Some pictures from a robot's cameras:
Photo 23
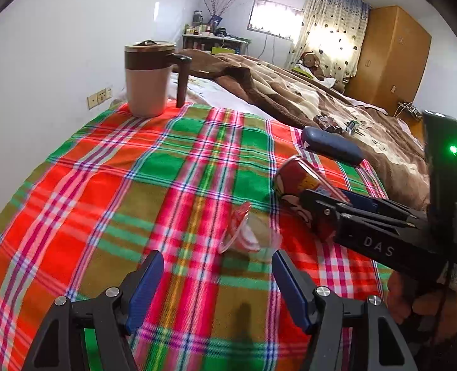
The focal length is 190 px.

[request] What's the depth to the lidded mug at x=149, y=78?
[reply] 252mm, roughly.
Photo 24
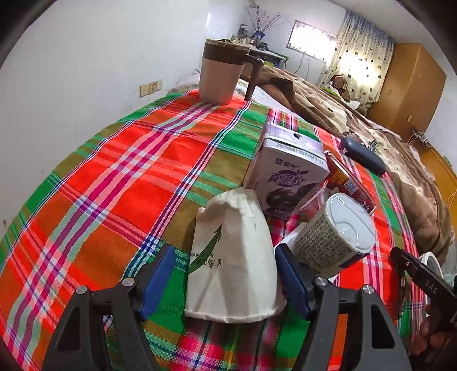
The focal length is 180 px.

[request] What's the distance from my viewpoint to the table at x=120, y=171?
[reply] Depth: 152mm.
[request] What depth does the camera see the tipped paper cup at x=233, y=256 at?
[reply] Roughly 93mm.
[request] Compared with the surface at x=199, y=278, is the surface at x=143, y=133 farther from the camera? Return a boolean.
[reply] true
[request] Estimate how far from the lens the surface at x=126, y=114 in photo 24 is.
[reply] I'd say 966mm.
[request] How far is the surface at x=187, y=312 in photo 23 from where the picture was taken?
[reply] Approximately 112mm.
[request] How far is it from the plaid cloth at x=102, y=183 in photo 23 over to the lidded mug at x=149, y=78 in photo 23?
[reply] About 181mm, straight-line.
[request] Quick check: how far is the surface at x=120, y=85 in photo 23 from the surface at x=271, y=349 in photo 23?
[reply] I get 1618mm.
